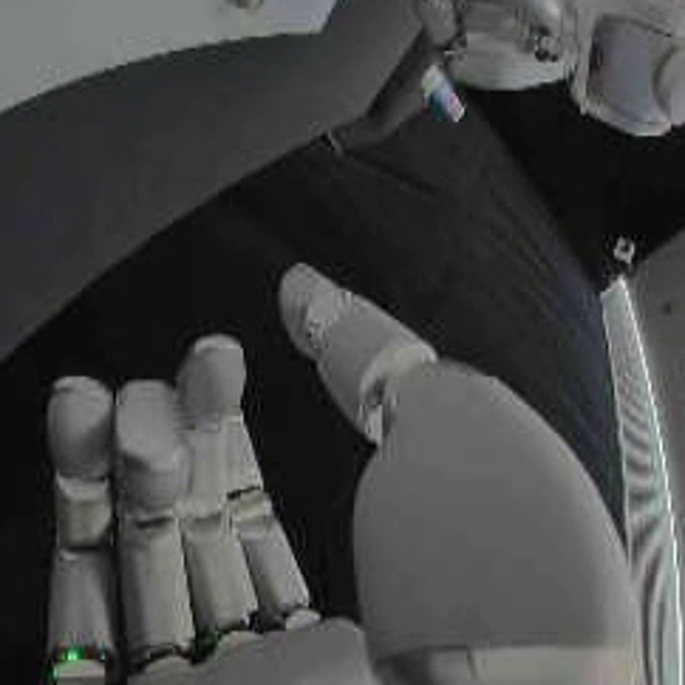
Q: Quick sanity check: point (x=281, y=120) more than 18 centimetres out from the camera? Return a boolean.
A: true
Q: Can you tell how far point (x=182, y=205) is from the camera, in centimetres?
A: Maybe 34.1 centimetres.
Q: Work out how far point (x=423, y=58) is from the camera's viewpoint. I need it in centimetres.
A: Roughly 85.0 centimetres from the viewpoint.
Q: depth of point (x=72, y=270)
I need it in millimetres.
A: Around 239 millimetres.
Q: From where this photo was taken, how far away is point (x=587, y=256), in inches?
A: I'd say 94.5 inches.
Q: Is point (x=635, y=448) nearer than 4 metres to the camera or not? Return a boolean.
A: true
